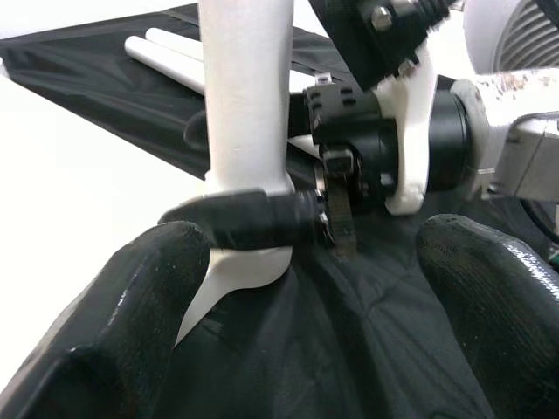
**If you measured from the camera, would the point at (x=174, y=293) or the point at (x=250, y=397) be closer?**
The point at (x=174, y=293).

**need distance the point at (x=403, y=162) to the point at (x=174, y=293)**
Around 107 mm.

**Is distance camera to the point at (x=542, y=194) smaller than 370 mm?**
Yes.

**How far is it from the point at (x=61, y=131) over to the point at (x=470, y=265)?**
Around 337 mm.

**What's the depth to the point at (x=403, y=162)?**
Around 145 mm.

